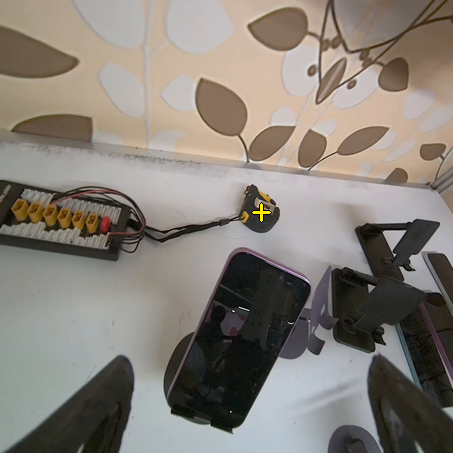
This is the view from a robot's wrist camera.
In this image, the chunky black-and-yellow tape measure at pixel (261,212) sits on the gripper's right.
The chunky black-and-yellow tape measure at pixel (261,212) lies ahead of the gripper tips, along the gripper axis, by thirty-one centimetres.
